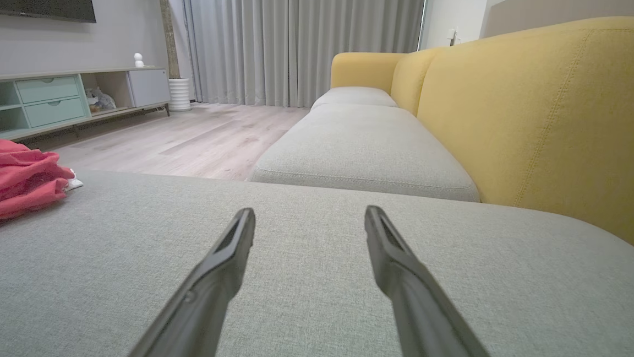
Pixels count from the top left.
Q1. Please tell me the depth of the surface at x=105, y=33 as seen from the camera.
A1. The surface at x=105, y=33 lies at roughly 243.0 cm from the camera.

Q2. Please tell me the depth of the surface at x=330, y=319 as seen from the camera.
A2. The surface at x=330, y=319 lies at roughly 21.5 cm from the camera.

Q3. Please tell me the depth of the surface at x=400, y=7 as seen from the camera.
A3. The surface at x=400, y=7 lies at roughly 320.3 cm from the camera.

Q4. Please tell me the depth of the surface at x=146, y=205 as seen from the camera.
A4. The surface at x=146, y=205 lies at roughly 37.0 cm from the camera.

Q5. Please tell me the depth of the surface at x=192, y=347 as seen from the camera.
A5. The surface at x=192, y=347 lies at roughly 5.7 cm from the camera.

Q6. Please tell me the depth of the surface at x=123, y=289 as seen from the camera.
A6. The surface at x=123, y=289 lies at roughly 23.1 cm from the camera.

